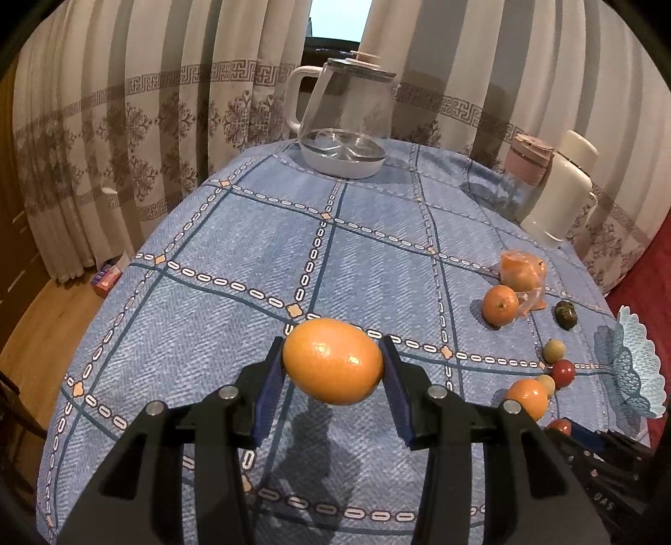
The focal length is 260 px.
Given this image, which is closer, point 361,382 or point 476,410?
point 476,410

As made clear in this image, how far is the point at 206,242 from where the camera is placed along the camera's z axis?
0.707 ft

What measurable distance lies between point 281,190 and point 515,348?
0.319 metres

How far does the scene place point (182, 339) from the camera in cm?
14.9

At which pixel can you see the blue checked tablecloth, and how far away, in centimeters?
(252, 252), 22.1 centimeters

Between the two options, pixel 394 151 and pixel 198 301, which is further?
pixel 394 151

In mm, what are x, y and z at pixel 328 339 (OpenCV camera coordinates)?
(-1, 25, 101)

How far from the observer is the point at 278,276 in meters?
0.212

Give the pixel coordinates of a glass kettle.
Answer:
[344, 126]

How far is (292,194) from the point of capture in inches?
11.89

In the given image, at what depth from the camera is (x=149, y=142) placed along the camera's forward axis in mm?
514

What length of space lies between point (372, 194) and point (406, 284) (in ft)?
0.568

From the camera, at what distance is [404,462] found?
12.4 centimetres

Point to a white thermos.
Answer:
[562, 189]

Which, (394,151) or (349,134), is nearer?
(349,134)

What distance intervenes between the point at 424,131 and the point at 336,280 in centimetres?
52.0

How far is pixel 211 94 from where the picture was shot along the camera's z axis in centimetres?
43.3

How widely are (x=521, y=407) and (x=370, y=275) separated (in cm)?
18.4

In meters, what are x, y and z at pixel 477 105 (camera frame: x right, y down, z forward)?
(0.309, -0.364, 0.395)

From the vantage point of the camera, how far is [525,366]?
0.189m

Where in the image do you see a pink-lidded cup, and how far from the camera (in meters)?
[526, 168], 0.342 meters
